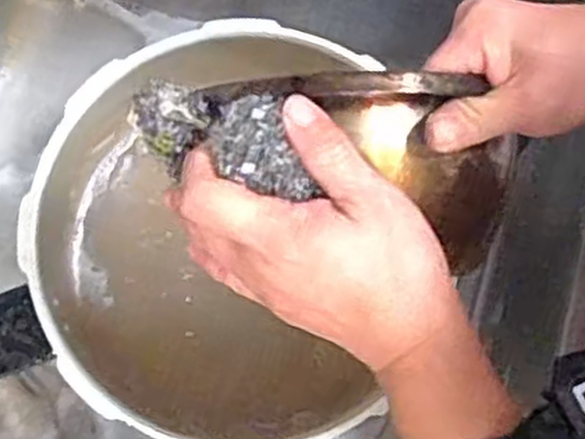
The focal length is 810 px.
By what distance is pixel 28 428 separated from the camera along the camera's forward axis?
705 millimetres

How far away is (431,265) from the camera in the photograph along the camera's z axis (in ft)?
1.124

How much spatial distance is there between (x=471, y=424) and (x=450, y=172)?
0.118 m

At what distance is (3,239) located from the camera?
0.762 metres

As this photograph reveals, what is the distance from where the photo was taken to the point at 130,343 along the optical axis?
67.9 centimetres

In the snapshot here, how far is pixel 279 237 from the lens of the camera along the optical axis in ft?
1.126

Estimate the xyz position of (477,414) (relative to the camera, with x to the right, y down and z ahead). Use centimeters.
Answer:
(7.3, 7.8, 32.8)

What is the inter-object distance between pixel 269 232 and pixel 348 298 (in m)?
0.043

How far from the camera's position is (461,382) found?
331mm

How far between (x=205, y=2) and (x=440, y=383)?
0.520 meters

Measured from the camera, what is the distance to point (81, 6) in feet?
2.631

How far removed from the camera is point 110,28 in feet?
2.629

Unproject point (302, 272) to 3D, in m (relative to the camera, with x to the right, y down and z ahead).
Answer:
(0.004, 0.022, 0.344)

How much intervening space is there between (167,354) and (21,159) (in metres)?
0.243

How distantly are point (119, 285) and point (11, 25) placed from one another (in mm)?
295

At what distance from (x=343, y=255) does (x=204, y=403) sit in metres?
0.367

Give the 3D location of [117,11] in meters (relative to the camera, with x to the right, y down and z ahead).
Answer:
(-0.174, -0.206, 0.800)

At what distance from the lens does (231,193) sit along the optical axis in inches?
13.53
